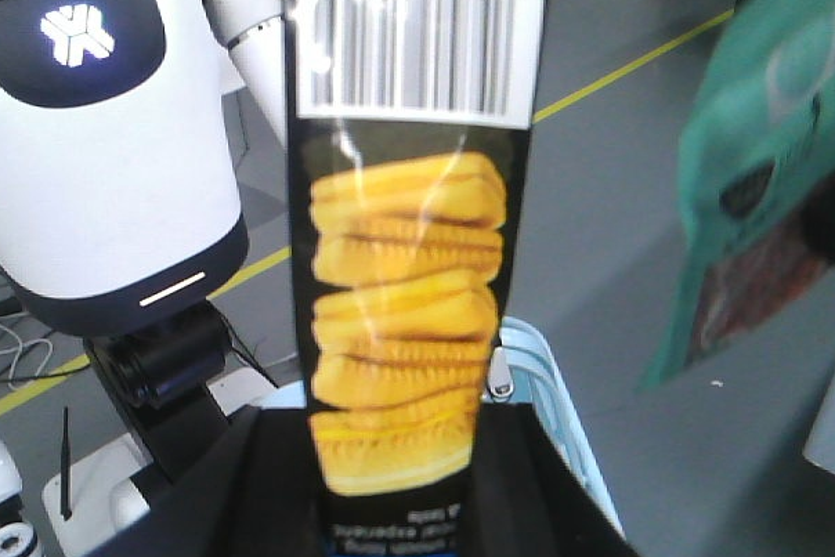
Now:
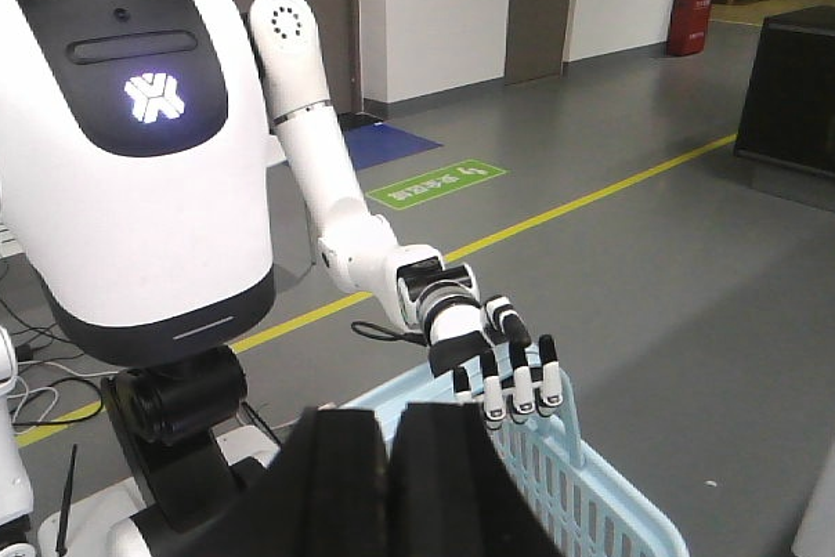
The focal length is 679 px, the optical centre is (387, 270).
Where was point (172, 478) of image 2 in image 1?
[168, 434]
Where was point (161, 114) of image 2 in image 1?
[87, 54]
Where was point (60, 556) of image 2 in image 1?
[66, 519]
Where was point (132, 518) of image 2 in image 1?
[131, 479]
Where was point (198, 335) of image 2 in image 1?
[167, 298]
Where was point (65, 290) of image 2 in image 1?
[13, 263]
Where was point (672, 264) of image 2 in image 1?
[670, 157]
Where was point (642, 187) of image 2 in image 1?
[636, 76]
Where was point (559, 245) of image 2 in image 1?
[552, 147]
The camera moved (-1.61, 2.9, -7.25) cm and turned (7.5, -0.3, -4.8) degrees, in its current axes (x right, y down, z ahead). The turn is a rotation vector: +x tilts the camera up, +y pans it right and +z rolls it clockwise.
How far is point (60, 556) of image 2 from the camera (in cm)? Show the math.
Same point in image 1: (66, 519)
Lens distortion: small
With the camera's turn undone = (66, 519) rotated by (-7.5, 0.3, 4.8) degrees = (28, 595)
Shift in y = 595 - 556 = 39 px
Pixels from centre = 595 - 270 = 325 px
Depth = (focal length * move down - pixels from centre * move ahead) / shift = (679 * 2.9 - 325 * (-7.25)) / 39 = (1969.1 - (-2356.25)) / 39 = 4325.35 / 39 = 110.9 cm
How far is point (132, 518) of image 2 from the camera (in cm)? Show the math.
Same point in image 1: (131, 479)
Lens distortion: small
With the camera's turn undone = (131, 479) rotated by (-7.5, 0.3, 4.8) degrees = (101, 557)
Shift in y = 557 - 518 = 39 px
Pixels from centre = 557 - 270 = 287 px
Depth = (focal length * move down - pixels from centre * move ahead) / shift = (679 * 2.9 - 287 * (-7.25)) / 39 = (1969.1 - (-2080.75)) / 39 = 4049.85 / 39 = 103.8 cm
